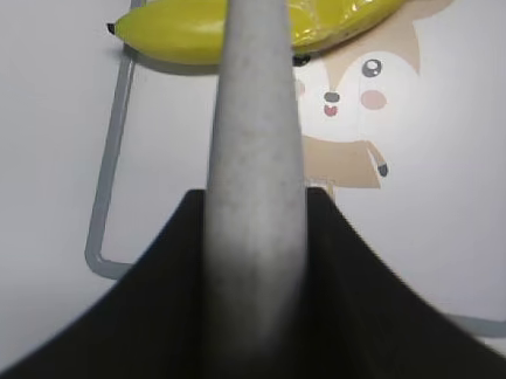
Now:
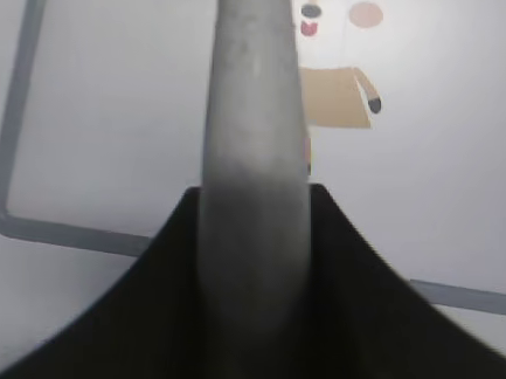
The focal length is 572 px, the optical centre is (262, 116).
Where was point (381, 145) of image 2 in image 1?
[388, 199]
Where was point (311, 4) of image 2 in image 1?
[331, 92]
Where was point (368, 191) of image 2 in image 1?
[380, 235]
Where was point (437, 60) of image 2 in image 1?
[428, 133]
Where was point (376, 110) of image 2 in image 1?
[384, 174]
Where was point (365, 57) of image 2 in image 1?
[373, 132]
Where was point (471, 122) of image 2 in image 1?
[456, 180]
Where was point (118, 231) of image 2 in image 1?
hidden
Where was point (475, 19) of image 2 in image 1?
[455, 102]
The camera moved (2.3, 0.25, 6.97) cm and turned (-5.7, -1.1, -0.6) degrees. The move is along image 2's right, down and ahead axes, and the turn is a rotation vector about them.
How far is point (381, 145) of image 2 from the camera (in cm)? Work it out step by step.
Match in image 1: (388, 199)
Lens distortion: small
Without the rotation = (388, 199) rotated by (5.7, 1.1, 0.6) degrees = (398, 143)
Disparity in x = 398 - 381 = 17 px
Pixels from centre = 398 - 262 = 136 px
Depth = (focal length × move right - pixels from centre × move ahead) / disparity = (572 × 2.3 - 136 × 6.97) / 17 = (1315.6 - 947.92) / 17 = 367.68 / 17 = 21.6 cm
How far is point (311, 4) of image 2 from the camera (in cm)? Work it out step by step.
Match in image 1: (331, 92)
Lens distortion: small
Without the rotation = (331, 92) rotated by (5.7, 1.1, 0.6) degrees = (343, 35)
Disparity in x = 343 - 311 = 32 px
Pixels from centre = 343 - 262 = 81 px
Depth = (focal length × move right - pixels from centre × move ahead) / disparity = (572 × 2.3 - 81 × 6.97) / 32 = (1315.6 - 564.57) / 32 = 751.03 / 32 = 23.5 cm
